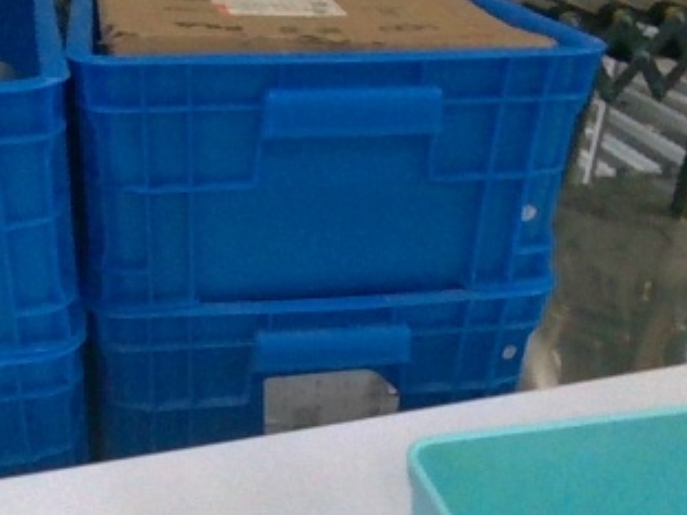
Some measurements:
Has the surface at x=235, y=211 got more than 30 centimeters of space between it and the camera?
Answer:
Yep
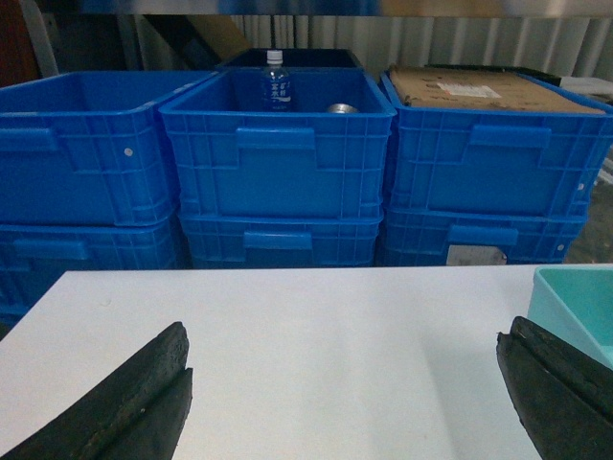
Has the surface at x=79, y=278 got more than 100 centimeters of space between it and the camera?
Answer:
Nope
